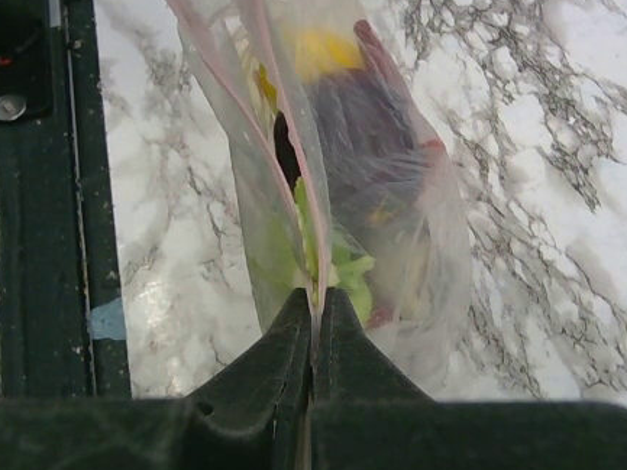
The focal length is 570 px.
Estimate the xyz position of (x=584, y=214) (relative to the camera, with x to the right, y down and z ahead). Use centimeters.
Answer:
(21.8, -1.6, 44.5)

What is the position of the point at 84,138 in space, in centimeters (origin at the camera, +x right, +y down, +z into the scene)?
(-20.1, -8.6, 51.0)

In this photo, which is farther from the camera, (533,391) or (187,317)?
(187,317)

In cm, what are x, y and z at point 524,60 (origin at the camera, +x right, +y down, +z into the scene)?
(19.8, -16.4, 51.7)

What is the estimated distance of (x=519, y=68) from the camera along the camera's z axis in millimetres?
513

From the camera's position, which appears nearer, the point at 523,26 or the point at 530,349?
the point at 530,349

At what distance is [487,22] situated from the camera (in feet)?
1.771

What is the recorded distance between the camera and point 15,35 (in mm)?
526

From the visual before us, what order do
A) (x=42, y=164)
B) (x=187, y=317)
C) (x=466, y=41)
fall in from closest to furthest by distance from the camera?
(x=187, y=317)
(x=42, y=164)
(x=466, y=41)

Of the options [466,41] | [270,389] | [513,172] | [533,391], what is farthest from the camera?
[466,41]

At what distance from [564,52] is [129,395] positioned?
0.477m

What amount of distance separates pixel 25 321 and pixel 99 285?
0.189ft

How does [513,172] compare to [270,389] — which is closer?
[270,389]

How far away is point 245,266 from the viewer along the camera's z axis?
0.442 m

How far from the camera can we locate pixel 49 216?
47.4 cm

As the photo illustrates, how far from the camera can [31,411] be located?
3.5 cm

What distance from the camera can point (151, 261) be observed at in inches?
17.72

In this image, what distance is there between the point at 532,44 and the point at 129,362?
0.450 metres

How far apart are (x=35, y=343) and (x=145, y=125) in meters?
0.202

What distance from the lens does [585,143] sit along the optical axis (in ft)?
1.555

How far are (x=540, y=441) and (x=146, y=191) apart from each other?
1.554 feet

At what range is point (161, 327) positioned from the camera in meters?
0.426

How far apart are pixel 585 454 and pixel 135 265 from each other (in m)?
0.446
